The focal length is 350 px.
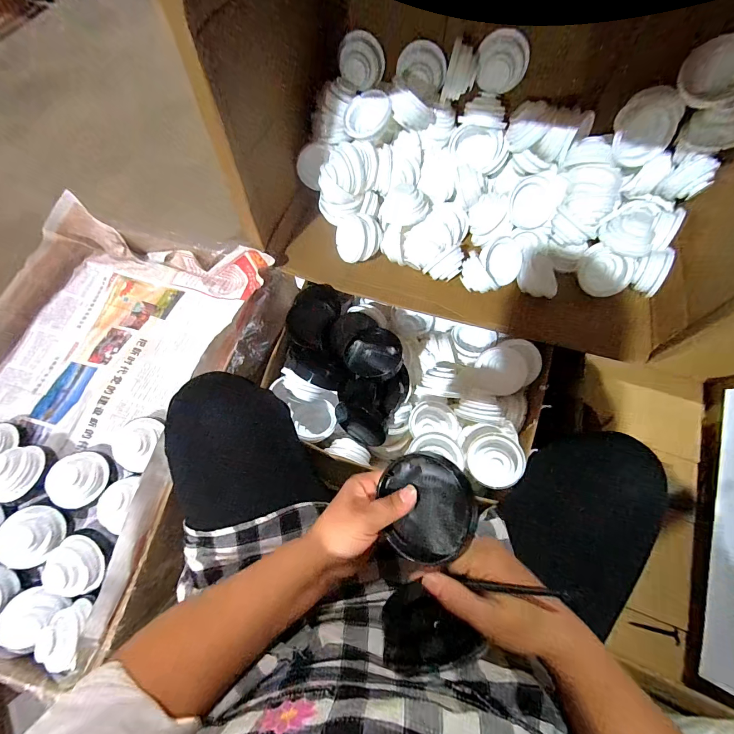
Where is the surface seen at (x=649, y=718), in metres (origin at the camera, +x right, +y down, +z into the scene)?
(0.212, 0.264, 0.261)

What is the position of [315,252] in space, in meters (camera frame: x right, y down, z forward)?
(-0.098, -0.218, 0.662)

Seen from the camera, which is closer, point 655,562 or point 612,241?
point 612,241

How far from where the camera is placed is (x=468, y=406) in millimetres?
576

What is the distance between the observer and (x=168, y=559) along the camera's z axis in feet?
1.65

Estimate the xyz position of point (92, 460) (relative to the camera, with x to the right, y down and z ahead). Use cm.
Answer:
(-42.4, 14.4, 53.8)

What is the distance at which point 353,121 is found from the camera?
599mm

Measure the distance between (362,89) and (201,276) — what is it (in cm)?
46.1

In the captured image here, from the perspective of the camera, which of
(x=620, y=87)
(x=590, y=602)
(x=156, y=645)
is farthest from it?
(x=620, y=87)

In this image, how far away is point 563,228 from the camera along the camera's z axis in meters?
0.60

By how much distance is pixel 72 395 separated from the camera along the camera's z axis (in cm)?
61.0

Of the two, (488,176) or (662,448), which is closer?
(488,176)

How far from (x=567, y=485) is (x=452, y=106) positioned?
0.66 m

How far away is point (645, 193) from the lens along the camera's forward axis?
0.58 metres

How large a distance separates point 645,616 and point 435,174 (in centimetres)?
106.1

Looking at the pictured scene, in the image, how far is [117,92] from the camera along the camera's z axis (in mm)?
1316

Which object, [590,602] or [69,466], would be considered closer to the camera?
[590,602]

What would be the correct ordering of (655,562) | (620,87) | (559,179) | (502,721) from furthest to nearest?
(655,562)
(559,179)
(620,87)
(502,721)

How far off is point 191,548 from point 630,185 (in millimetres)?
832

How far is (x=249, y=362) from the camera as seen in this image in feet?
2.01

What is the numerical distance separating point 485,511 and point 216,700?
1.185ft

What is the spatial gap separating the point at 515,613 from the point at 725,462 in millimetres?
836

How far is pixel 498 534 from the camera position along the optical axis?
438mm
